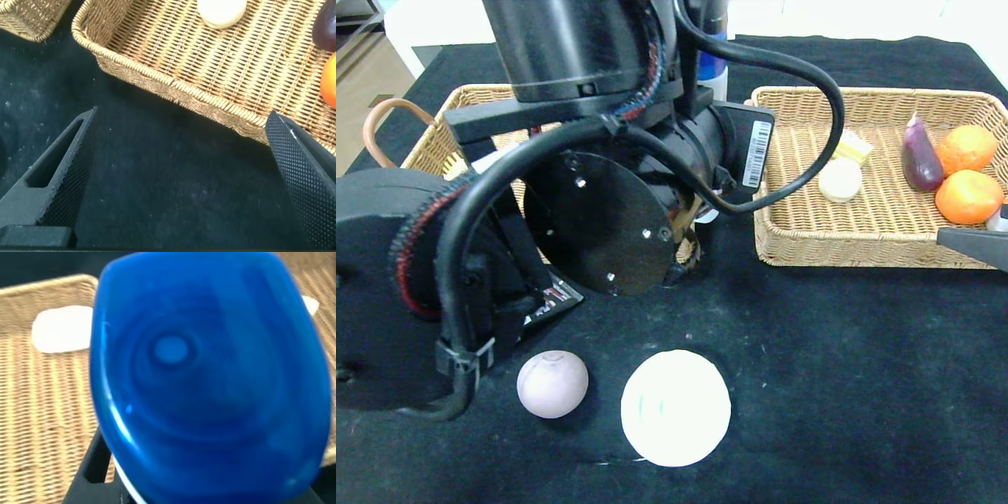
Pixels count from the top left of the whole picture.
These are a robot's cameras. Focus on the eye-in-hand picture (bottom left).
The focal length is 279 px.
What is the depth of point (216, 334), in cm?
6.1
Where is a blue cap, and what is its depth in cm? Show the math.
Position in the image: (212, 380)
Opposite edges: (90, 384), (331, 384)
Size in the image = 331 − 90 = 241 px
Actual size ≈ 5.1 cm
Distance from the camera = focal length × actual size ÷ size in the image = 279 × 5.1 ÷ 241 = 5.9 cm
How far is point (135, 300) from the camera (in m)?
0.064
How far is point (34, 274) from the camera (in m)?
0.454
